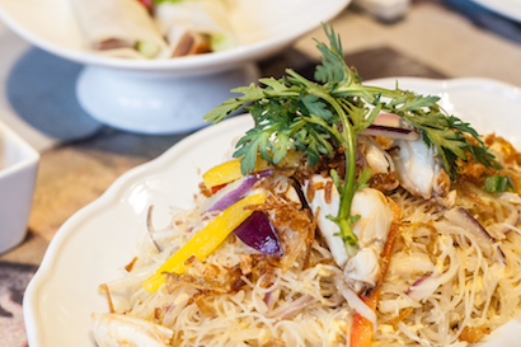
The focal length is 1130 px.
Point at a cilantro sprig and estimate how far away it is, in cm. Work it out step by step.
Pixel: (341, 122)
Edge pixels: (209, 112), (483, 142)
Span in pixels = sqrt((483 - 209)^2 + (142 - 112)^2) = 276 px
Actual span: about 11.2 cm
Depth = focal length * actual span / span in pixels = 1130 * 11.2 / 276 = 45.9 cm
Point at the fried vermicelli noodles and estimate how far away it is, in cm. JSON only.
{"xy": [310, 305], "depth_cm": 45.3}
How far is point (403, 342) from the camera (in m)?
0.45
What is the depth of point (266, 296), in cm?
45.5
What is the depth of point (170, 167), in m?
0.52
